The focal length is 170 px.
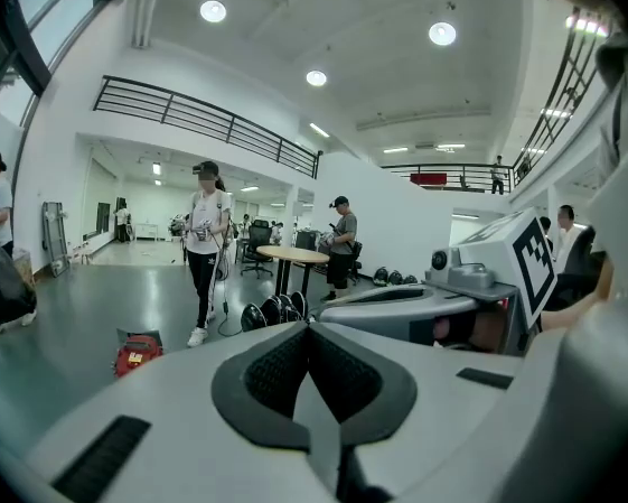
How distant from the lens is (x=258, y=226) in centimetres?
361.8

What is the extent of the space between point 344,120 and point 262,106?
12.181 feet

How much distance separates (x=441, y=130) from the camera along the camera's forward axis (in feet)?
16.873

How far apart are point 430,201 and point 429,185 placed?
1979 mm

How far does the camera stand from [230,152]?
3.373 metres

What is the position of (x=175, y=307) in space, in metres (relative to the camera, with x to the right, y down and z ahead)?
(-1.640, 0.699, 1.624)

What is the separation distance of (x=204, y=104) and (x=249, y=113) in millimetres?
1217

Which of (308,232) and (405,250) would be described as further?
(308,232)

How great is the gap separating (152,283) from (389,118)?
8837mm

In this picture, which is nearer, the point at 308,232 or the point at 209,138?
the point at 209,138

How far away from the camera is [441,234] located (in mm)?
3371

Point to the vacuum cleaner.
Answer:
[137, 353]

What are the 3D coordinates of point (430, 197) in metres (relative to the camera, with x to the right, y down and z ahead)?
(2.805, -1.245, 3.507)

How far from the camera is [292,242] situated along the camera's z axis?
17.416 ft

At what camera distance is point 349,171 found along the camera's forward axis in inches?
184.19

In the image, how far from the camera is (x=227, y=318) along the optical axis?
5.638ft

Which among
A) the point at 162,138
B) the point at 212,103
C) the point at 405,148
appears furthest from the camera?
the point at 405,148

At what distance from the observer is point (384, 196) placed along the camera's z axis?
409.6 centimetres
